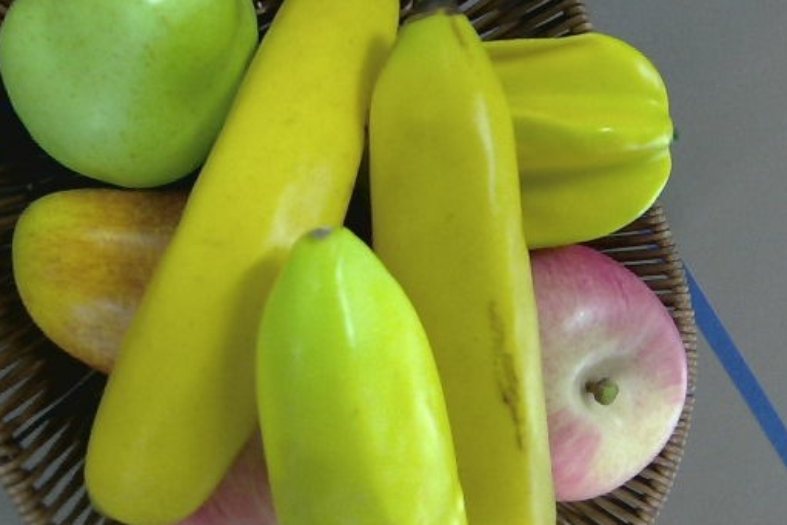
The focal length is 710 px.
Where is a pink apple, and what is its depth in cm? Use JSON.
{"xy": [612, 345], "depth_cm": 20.6}
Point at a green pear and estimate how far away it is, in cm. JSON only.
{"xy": [130, 39], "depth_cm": 16.6}
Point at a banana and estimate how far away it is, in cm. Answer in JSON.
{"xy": [177, 414], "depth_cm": 15.7}
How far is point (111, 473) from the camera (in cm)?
16.1
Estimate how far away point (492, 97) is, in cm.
17.1
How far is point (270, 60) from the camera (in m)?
0.182
